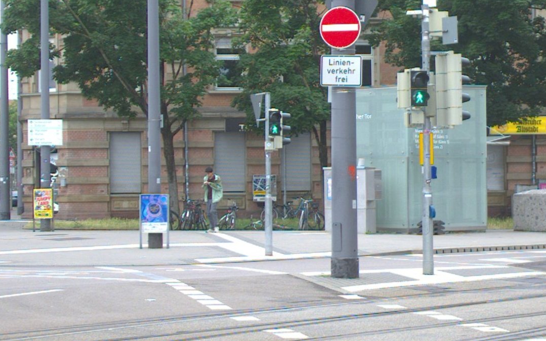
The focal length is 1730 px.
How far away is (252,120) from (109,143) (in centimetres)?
562

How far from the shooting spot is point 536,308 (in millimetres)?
19329

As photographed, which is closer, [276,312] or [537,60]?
[276,312]

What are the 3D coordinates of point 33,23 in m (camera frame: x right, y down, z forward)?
(-7.83, -4.77, 56.80)

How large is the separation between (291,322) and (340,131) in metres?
43.2

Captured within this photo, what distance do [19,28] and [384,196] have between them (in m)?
16.0

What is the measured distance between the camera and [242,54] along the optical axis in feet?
222

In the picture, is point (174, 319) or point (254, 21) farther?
point (254, 21)

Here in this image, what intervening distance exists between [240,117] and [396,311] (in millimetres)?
48430

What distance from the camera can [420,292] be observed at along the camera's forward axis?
2262 cm

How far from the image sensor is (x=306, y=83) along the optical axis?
60238 mm

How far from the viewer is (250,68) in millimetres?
70534

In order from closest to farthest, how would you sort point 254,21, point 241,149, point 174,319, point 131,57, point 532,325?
1. point 532,325
2. point 174,319
3. point 131,57
4. point 254,21
5. point 241,149

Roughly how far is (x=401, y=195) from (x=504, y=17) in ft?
38.9

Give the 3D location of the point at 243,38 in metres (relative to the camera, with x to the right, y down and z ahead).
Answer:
(-1.14, -5.11, 67.59)

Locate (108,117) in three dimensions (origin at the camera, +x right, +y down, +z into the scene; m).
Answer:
(-6.30, -2.02, 66.73)

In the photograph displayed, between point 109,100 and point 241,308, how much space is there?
4740cm

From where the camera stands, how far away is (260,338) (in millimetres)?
15840

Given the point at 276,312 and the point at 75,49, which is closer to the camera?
the point at 276,312

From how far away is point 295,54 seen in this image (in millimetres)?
61562

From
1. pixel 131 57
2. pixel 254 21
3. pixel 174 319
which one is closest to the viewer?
pixel 174 319

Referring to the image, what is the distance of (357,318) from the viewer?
60.2ft

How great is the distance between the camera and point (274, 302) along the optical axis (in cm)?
2063
